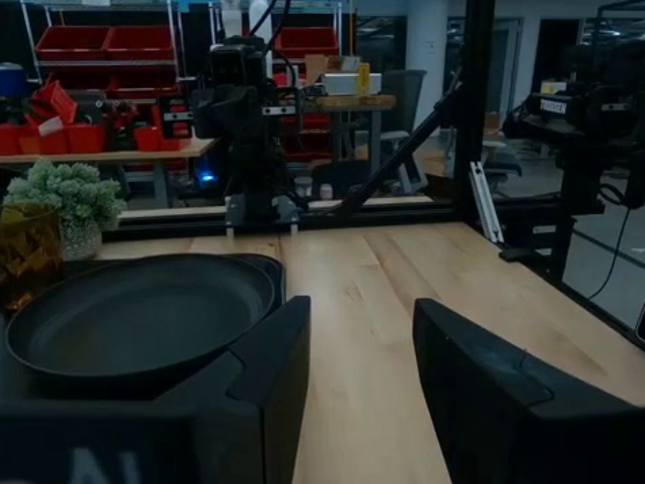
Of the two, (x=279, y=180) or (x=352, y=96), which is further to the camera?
(x=352, y=96)

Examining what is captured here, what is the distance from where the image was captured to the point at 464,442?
0.258 feet

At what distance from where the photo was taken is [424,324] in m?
0.097

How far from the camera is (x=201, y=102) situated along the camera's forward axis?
52.4 centimetres

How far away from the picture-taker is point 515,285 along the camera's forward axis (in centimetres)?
53.7

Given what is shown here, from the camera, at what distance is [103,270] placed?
20.91 inches

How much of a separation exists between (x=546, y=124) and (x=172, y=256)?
0.742 meters

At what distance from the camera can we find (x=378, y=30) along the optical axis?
4.208 m

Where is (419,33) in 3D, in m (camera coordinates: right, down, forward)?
(0.943, -2.031, 4.252)

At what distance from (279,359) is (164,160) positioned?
2119 mm

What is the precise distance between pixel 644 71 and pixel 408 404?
643 millimetres

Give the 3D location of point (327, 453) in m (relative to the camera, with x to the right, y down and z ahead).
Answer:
(0.003, 0.144, 0.297)

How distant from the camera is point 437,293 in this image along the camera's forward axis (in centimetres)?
52.0

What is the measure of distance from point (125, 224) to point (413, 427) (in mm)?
605

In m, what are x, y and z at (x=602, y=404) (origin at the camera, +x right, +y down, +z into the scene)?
(0.039, 0.023, 0.060)

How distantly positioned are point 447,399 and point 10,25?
14.592 ft

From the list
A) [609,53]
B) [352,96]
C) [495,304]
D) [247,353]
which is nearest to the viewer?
[247,353]

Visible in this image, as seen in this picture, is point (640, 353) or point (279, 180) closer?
point (640, 353)

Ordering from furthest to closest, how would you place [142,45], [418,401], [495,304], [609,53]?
[142,45]
[609,53]
[495,304]
[418,401]

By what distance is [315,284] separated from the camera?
549mm

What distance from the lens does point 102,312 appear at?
19.14 inches

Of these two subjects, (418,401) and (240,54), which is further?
(240,54)

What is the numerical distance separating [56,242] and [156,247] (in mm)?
155
